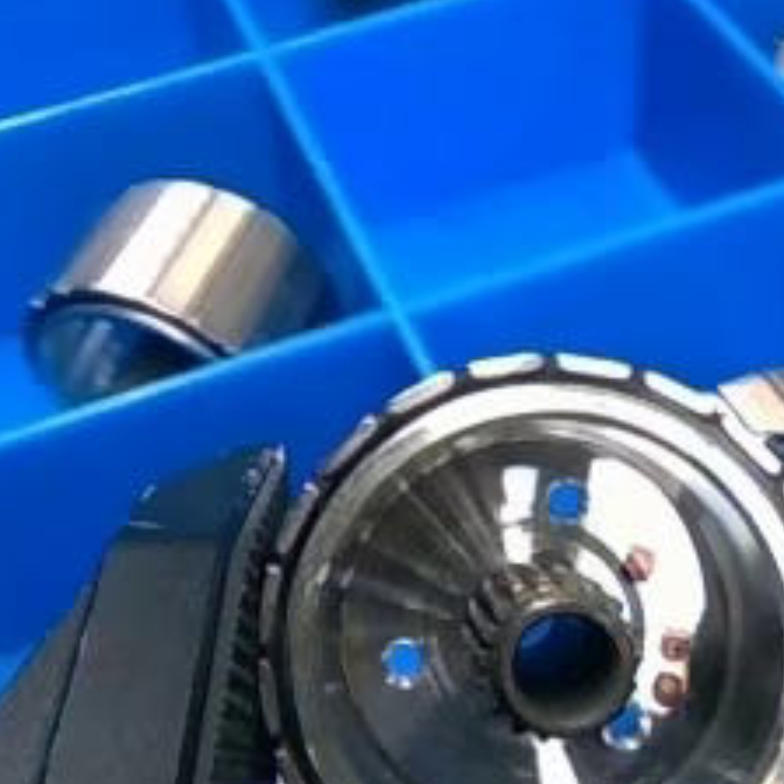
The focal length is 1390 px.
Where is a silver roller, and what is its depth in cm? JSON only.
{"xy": [190, 274], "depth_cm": 15.7}
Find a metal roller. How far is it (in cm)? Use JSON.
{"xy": [558, 607], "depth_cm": 8.1}
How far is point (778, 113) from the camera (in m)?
0.17
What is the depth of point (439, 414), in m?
0.09
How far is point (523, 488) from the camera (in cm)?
8.7
